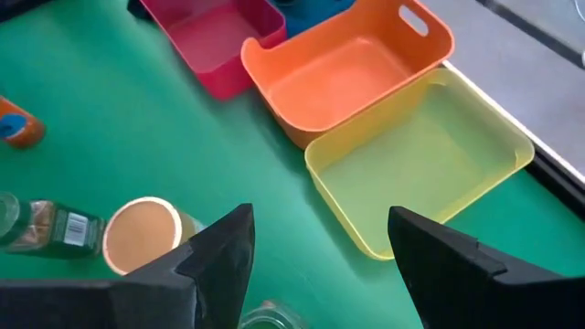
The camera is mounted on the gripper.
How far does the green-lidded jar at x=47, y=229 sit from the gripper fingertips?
27.3 cm

